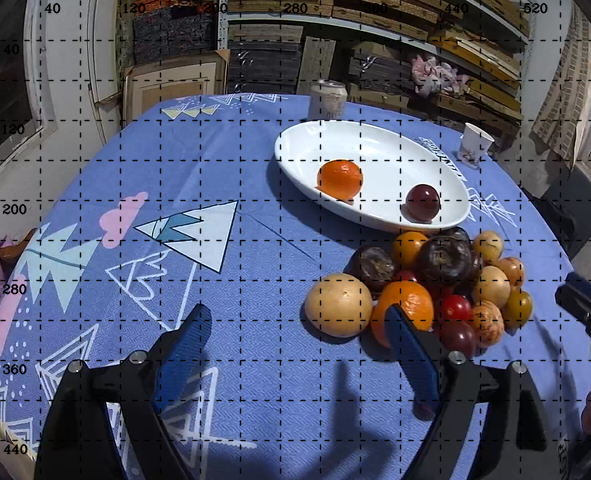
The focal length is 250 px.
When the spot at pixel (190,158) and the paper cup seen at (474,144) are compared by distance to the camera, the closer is the spot at pixel (190,158).
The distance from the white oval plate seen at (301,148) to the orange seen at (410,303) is 10.0 inches.
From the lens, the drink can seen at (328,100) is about 14.5 inches away.
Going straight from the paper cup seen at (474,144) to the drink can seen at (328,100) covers 12.4 inches.
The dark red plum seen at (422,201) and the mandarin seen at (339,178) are 3.6 inches apart.
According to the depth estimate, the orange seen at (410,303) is 5.3 inches from the camera.
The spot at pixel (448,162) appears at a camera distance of 15.7 inches.
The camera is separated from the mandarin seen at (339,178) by 8.8 inches.
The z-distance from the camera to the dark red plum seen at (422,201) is 9.0 inches.
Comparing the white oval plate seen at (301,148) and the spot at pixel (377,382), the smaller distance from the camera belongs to the spot at pixel (377,382).
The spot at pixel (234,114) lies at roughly 17.2 inches from the camera.
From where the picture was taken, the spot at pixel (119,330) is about 5.5 inches away.
